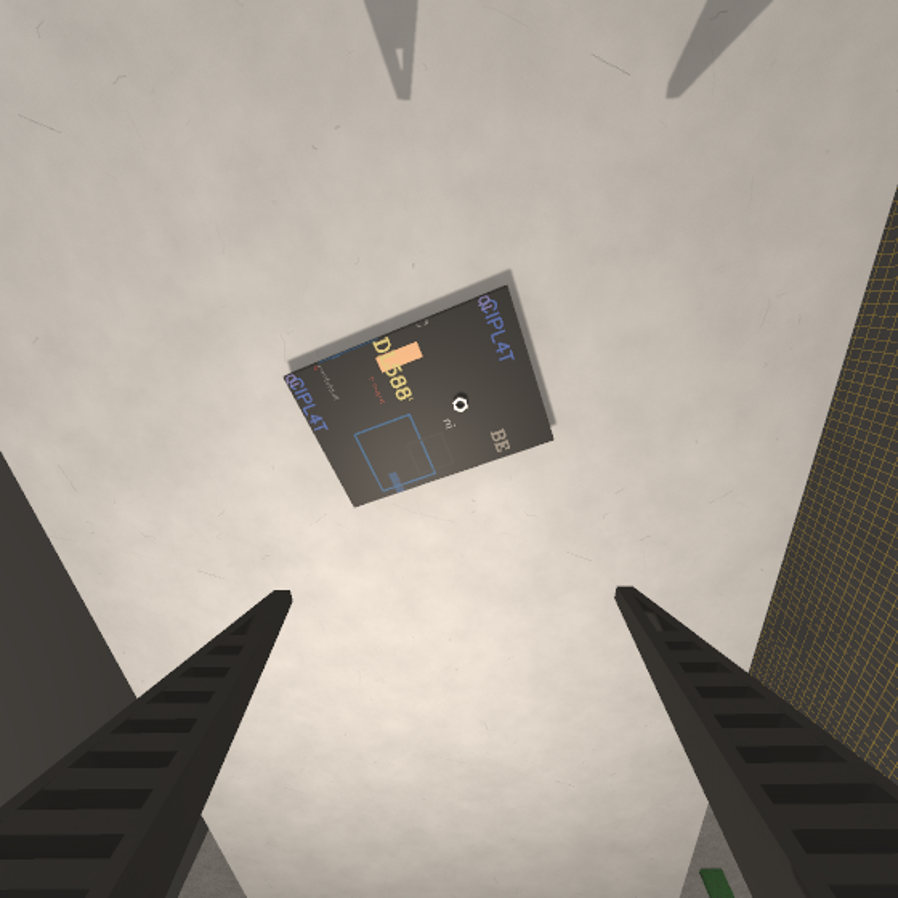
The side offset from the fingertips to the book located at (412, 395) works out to three centimetres left.
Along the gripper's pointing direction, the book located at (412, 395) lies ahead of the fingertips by nineteen centimetres.
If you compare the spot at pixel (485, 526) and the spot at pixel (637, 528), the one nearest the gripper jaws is the spot at pixel (485, 526).
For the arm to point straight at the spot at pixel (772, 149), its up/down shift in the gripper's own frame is sixteen centimetres up.
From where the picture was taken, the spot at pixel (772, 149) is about twenty-four centimetres away.
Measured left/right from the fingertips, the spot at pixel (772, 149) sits twenty centimetres right.
